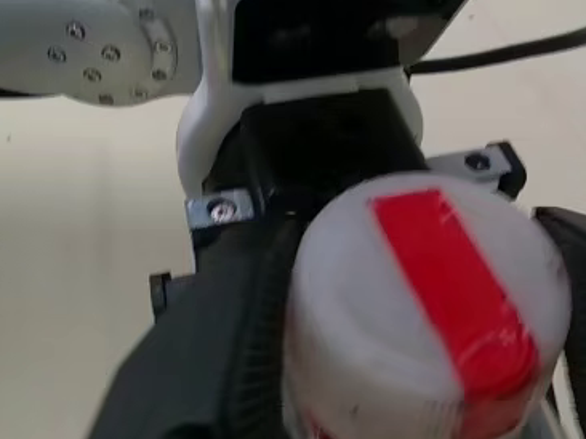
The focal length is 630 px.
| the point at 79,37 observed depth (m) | 0.20 |
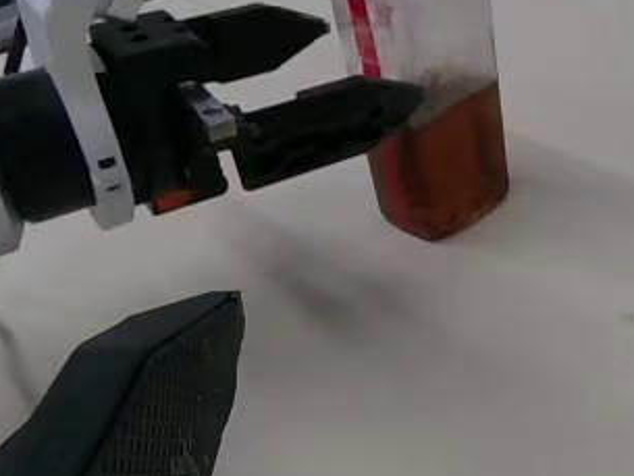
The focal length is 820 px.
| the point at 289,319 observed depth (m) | 0.34 |
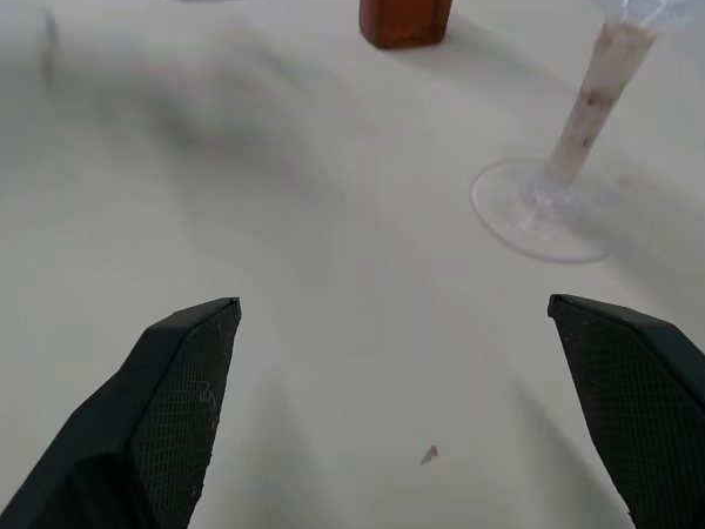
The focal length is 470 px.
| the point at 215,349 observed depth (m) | 0.09 |
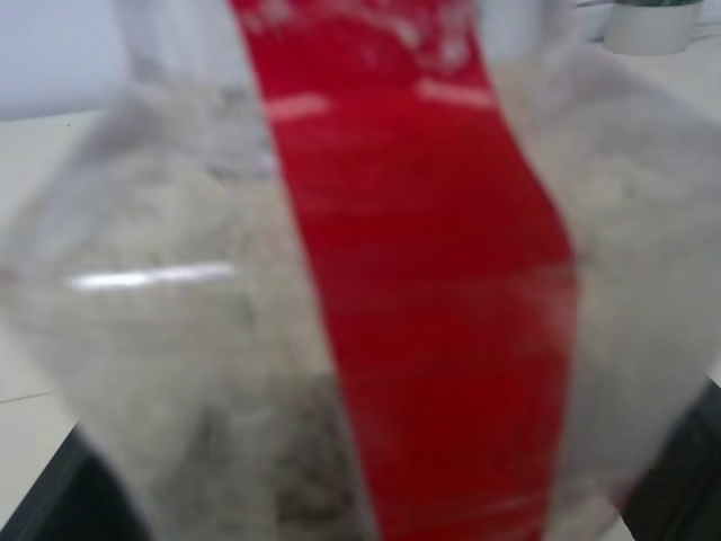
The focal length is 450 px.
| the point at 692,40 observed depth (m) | 0.50 |
